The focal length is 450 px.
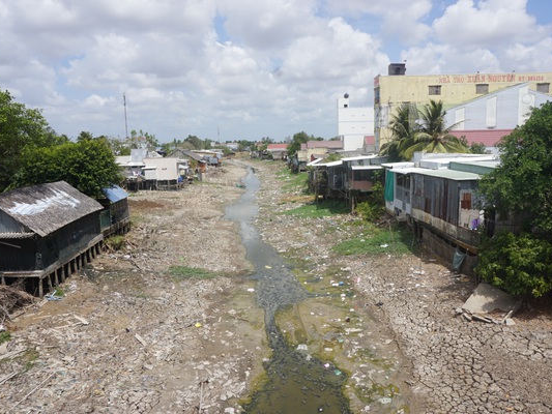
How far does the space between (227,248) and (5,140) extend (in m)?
11.4

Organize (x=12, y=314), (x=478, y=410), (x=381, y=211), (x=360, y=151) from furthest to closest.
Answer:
(x=360, y=151) > (x=381, y=211) > (x=12, y=314) > (x=478, y=410)

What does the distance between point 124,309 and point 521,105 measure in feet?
114

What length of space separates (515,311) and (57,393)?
37.6 feet

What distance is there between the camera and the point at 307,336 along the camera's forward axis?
13198 mm

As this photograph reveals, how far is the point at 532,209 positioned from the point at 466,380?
475 centimetres

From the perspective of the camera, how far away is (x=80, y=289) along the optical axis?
16.4 m

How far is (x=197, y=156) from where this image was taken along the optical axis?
75460 mm

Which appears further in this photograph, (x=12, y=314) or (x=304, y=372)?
(x=12, y=314)

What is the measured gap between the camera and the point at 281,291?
56.5 feet

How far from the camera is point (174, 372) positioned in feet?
36.5

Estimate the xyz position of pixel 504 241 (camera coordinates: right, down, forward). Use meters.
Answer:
(6.22, 0.94, 12.06)

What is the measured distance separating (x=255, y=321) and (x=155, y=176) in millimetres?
36927

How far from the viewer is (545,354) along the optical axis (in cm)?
1018

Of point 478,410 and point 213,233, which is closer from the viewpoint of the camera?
point 478,410

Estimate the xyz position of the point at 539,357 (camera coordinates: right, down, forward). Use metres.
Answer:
(6.01, 3.44, 10.13)

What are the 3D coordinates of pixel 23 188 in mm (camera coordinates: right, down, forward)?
(-9689, -695, 17306)

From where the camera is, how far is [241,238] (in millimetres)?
27050

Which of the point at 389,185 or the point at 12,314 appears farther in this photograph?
the point at 389,185

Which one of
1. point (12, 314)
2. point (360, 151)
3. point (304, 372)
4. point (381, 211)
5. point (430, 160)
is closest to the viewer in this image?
point (304, 372)

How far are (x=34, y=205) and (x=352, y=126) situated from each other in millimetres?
64313

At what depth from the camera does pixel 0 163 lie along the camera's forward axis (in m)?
18.0

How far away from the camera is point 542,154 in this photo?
11444mm
